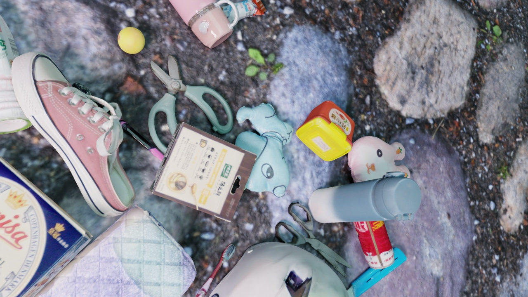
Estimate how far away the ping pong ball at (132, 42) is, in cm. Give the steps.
Edge pixels: (117, 40), (145, 40)
Actual size across the view ≈ 4.3 cm
Apparent size = 145 − 117 = 28 px
Focal length ≈ 380 px
Depth = focal length × actual size ÷ apparent size = 380 × 4.3 ÷ 28 = 58.4 cm
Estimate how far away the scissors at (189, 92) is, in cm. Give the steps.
Edge pixels: (150, 61), (231, 129)
Actual size across the view ≈ 17.4 cm
Apparent size = √((231 − 150)² + (129 − 61)²) = 106 px
Depth = focal length × actual size ÷ apparent size = 380 × 17.4 ÷ 106 = 62.4 cm
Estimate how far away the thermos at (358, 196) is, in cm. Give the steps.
Edge pixels: (308, 199), (421, 195)
Actual size across the view ≈ 18.1 cm
Apparent size = √((421 − 308)² + (199 − 195)²) = 113 px
Depth = focal length × actual size ÷ apparent size = 380 × 18.1 ÷ 113 = 60.9 cm
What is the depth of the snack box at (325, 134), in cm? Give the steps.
Edge pixels: (309, 114), (350, 150)
Actual size across the view ≈ 10.1 cm
Apparent size = √((350 − 309)² + (150 − 114)²) = 55 px
Depth = focal length × actual size ÷ apparent size = 380 × 10.1 ÷ 55 = 69.8 cm
